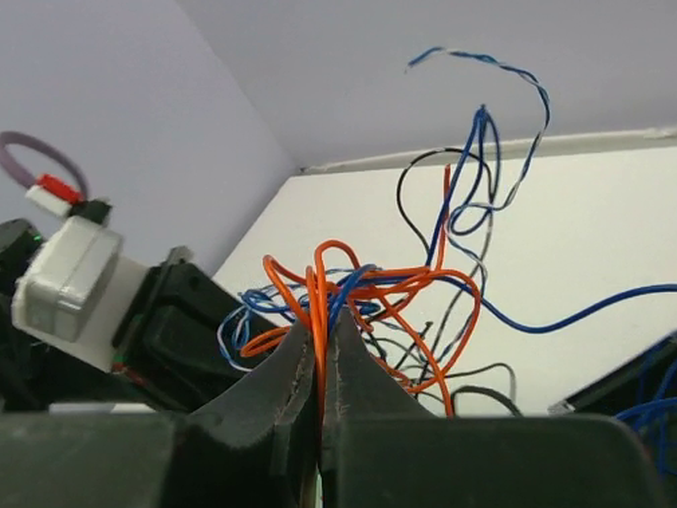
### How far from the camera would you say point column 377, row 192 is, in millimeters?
About 816 millimeters.

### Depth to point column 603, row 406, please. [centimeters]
About 39.0 centimeters.

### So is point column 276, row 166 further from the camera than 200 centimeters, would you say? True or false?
False.

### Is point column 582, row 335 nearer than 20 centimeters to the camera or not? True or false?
False.

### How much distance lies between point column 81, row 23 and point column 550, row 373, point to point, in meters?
About 0.745 meters.

